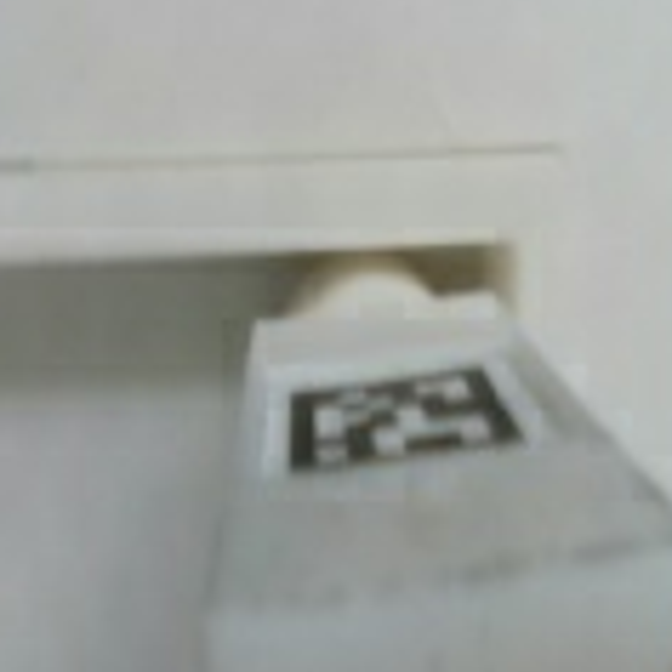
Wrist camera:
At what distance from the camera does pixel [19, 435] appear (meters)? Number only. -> 0.147
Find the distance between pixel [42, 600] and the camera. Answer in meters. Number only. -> 0.150
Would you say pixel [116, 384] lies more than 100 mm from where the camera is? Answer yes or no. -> yes
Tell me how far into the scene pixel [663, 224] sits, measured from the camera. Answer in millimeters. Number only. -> 122
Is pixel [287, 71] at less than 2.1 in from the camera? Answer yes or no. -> no
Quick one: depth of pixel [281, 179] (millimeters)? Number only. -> 119
